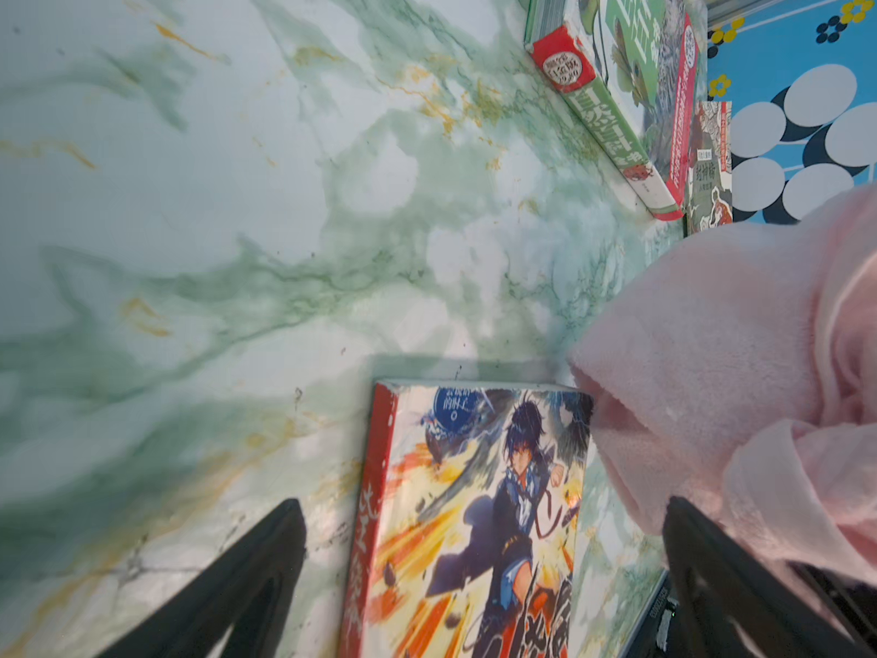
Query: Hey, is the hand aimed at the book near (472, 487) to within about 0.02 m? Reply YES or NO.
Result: NO
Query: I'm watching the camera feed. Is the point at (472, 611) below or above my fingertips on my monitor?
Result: below
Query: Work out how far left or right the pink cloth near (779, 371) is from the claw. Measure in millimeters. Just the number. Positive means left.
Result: -120
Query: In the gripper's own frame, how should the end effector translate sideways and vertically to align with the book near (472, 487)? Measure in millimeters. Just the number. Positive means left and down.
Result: 2, 51
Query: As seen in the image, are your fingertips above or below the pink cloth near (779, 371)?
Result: below
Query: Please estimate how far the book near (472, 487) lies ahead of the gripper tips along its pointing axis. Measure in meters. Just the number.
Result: 0.050
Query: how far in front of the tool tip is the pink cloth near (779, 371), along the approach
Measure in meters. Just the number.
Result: 0.058
